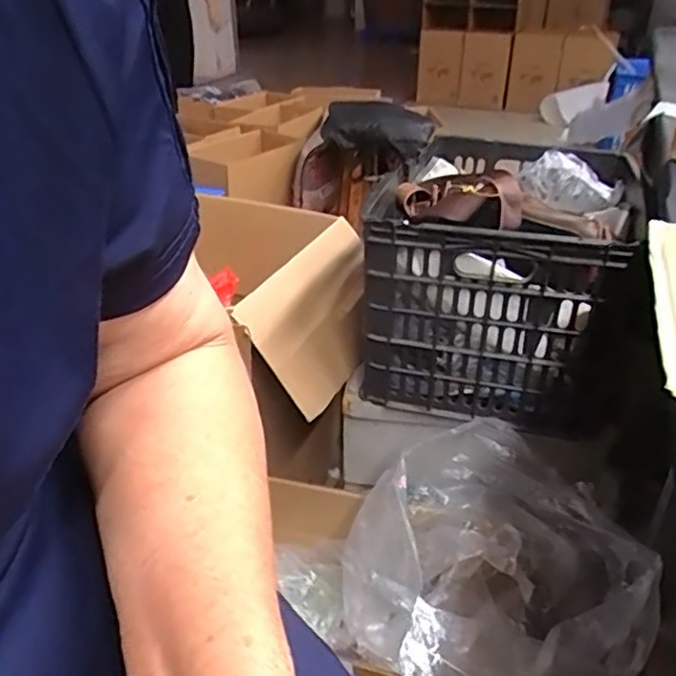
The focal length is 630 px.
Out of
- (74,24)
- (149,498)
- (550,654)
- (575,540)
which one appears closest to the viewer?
(74,24)

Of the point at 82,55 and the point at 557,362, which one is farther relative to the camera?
the point at 557,362

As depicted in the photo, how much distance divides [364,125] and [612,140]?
1318 millimetres

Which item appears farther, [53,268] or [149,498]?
[149,498]

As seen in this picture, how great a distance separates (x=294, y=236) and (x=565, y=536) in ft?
2.17

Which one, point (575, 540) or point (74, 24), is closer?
point (74, 24)

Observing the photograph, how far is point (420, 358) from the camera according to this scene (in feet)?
2.79

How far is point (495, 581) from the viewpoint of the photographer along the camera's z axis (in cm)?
75.9

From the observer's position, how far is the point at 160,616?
0.730ft

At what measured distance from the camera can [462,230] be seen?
72.9 centimetres

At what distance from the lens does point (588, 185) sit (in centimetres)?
98.3

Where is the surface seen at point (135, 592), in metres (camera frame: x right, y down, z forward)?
(-0.075, 0.094, 0.234)

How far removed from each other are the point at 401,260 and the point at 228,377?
0.52m

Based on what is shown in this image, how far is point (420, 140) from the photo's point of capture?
155.2 centimetres

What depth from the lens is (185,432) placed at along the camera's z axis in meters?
0.26

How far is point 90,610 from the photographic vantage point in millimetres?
254

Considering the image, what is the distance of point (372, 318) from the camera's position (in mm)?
850

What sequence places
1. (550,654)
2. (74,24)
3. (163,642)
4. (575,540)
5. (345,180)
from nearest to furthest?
(74,24) → (163,642) → (550,654) → (575,540) → (345,180)

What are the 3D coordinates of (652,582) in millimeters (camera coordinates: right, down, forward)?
(327, 255, 658)

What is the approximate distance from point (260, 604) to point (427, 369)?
0.66 m

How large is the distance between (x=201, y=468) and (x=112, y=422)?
51 mm

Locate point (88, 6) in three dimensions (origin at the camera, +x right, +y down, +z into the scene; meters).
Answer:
(-0.068, -0.091, 0.173)

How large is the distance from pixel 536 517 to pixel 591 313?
26.5 centimetres
